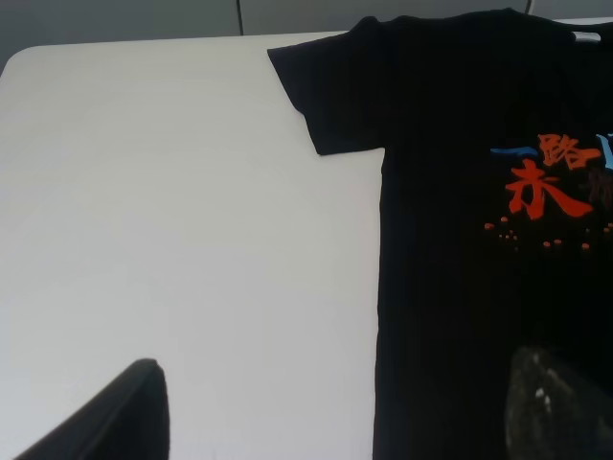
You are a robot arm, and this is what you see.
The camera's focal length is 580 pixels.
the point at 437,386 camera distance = 40.7 centimetres
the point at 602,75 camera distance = 63.4 centimetres
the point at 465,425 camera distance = 38.9 centimetres
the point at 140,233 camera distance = 50.0 centimetres
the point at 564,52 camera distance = 65.7 centimetres
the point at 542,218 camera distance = 50.9 centimetres
